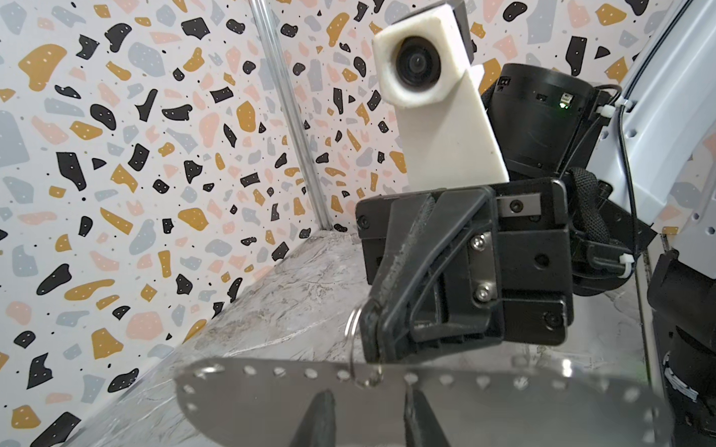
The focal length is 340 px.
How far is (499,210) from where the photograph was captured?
0.520 ft

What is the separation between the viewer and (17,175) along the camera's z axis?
0.50 m

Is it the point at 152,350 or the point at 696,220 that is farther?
the point at 152,350

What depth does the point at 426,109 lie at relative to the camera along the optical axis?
0.16 m

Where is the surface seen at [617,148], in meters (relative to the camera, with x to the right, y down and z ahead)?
(0.168, -0.045, 0.210)

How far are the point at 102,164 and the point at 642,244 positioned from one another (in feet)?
2.38

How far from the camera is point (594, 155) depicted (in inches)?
8.39

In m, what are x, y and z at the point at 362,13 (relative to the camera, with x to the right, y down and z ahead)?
(0.010, -0.409, 0.697)

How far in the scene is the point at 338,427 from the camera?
4.57 inches

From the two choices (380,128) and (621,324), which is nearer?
(621,324)

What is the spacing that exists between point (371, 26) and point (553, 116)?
60.8 cm

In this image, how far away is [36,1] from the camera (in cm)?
50.5

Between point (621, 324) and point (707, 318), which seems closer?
point (707, 318)

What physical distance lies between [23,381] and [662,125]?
0.80 metres

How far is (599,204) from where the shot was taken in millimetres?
214

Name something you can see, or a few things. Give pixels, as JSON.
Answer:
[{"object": "key ring", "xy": [371, 381]}]

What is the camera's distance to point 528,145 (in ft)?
0.66

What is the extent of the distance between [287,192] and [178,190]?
0.923 feet
